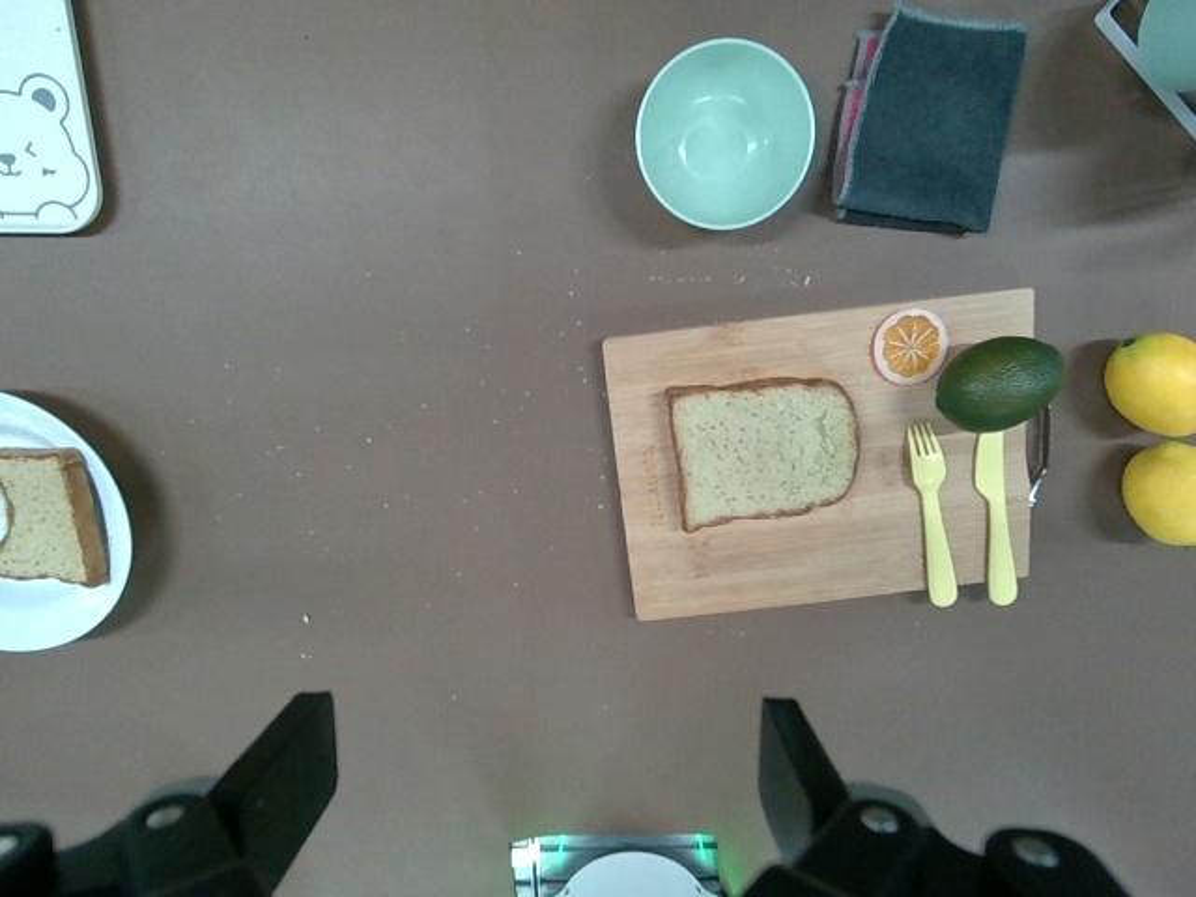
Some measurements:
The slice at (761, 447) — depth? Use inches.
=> Approximately 21.9 inches
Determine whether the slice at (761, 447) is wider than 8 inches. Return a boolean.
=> False
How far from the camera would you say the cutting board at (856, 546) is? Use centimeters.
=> Approximately 59.1 centimeters
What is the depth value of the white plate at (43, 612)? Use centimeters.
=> Approximately 60.6 centimeters
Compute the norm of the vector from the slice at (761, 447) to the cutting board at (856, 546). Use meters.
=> Approximately 0.123 meters
